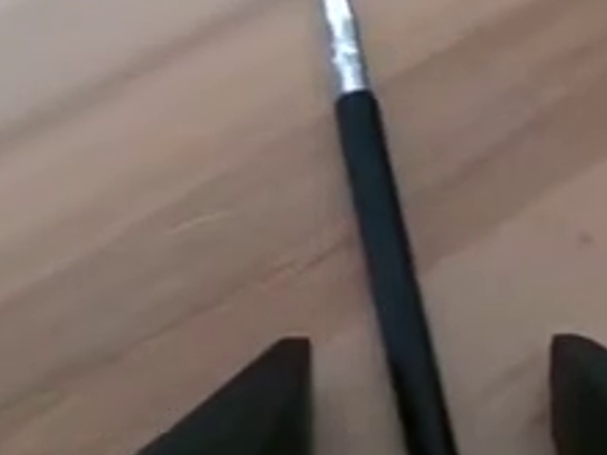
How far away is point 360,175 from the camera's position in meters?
0.09

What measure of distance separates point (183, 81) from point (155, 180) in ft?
0.04

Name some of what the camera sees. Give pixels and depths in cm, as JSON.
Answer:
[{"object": "slim brush", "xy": [376, 224], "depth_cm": 8.9}]

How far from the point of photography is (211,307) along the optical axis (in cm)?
9.0

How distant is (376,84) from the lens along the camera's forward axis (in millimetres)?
96

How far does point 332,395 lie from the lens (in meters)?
0.09

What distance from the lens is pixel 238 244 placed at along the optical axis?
0.300 ft

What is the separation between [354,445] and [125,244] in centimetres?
3.1

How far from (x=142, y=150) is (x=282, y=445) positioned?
3.6 cm

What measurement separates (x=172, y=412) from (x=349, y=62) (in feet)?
0.14

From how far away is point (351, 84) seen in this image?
0.10 meters

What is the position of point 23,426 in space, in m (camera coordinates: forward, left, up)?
(0.088, 0.027, -0.019)

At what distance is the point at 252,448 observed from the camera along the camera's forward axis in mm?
74

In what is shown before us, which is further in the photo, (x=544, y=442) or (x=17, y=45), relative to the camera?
(x=17, y=45)

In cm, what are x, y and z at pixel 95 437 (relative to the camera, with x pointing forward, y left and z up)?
(8.7, 2.0, -2.0)

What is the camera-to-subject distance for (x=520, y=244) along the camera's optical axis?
8.8cm
